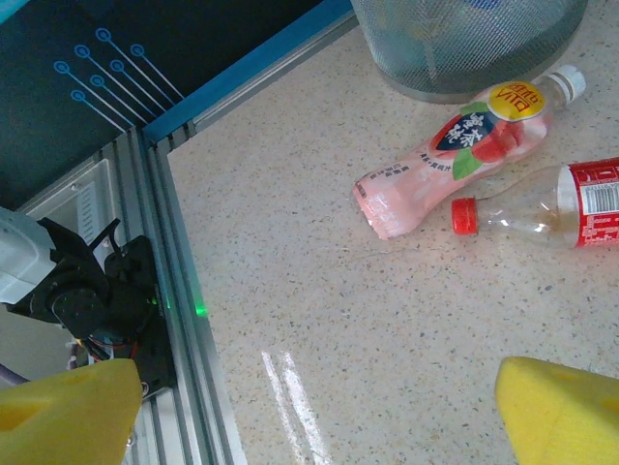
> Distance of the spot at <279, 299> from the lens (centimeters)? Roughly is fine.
38 centimeters
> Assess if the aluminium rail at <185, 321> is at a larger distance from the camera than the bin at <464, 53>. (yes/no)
Yes
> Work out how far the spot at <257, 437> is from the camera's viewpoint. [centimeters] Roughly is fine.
34 centimeters
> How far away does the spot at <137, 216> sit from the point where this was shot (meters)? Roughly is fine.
0.52 meters
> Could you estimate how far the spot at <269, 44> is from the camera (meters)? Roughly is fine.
0.57 meters
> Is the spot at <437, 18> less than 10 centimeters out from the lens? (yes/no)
No
